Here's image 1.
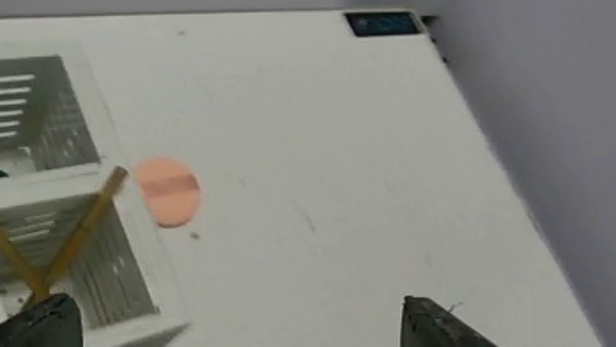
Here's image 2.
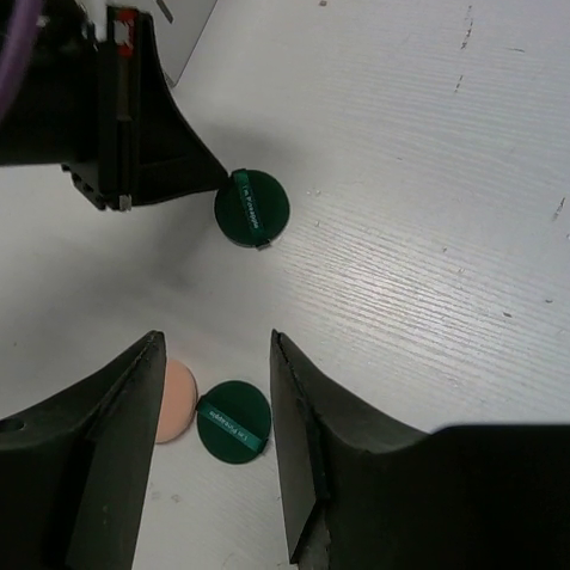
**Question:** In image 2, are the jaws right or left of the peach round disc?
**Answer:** Right

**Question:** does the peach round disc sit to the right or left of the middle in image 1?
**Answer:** Left

